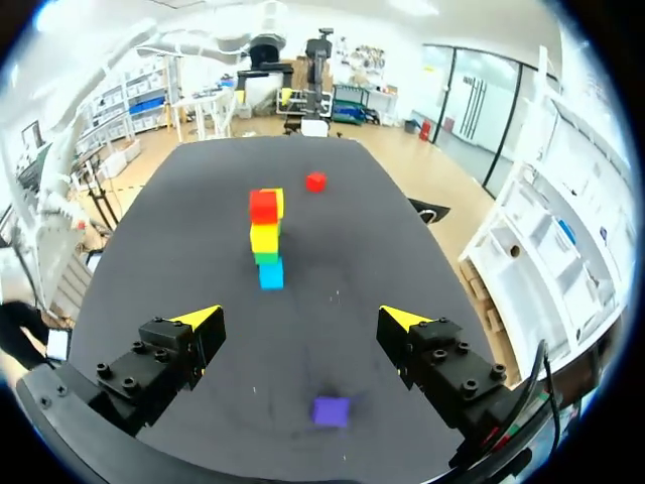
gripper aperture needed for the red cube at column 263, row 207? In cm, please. 3.0 cm or so.
